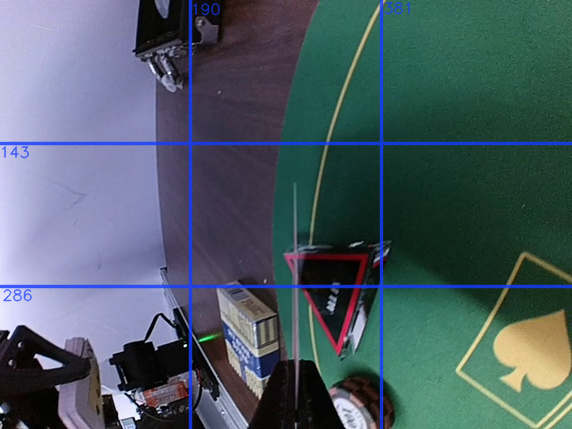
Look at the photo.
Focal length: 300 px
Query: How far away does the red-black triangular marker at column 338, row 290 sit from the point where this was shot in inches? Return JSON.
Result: {"value_in": 5.1}
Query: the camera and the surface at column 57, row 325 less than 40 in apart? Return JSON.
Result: {"value": true}
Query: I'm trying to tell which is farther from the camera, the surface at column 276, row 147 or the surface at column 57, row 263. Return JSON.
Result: {"value": "surface at column 57, row 263"}
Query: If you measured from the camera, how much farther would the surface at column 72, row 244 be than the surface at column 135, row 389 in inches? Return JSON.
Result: {"value_in": 3.9}
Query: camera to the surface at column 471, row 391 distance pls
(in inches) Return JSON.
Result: {"value_in": 3.5}
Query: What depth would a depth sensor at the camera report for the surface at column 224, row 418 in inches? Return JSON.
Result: {"value_in": 18.0}
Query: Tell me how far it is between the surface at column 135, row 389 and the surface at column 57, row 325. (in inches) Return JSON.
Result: {"value_in": 12.6}
